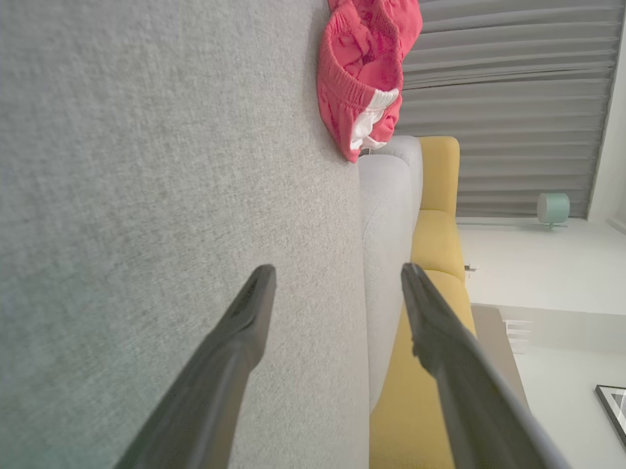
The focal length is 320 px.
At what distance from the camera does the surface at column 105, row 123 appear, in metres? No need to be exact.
~0.10m

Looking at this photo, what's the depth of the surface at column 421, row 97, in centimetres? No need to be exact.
~341cm

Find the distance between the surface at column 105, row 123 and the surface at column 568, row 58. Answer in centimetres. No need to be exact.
~408cm

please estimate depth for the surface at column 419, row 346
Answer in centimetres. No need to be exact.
~8cm

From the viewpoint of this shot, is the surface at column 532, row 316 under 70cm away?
no

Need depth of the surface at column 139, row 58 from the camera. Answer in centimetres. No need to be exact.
~10cm

